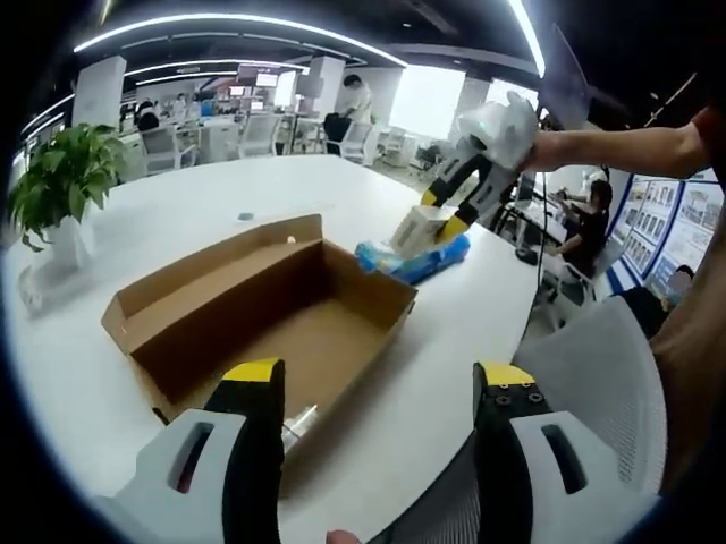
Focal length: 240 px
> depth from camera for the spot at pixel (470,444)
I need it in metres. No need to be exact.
0.21 metres
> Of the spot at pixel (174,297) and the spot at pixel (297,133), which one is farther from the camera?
the spot at pixel (297,133)
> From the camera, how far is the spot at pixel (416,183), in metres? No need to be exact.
4.05 metres
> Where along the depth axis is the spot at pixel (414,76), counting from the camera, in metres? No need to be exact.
4.32 metres
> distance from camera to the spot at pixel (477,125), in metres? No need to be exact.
0.19 metres
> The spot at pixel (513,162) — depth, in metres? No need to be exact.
0.20 metres
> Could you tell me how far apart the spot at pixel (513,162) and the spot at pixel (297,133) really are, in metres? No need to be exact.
4.51 metres
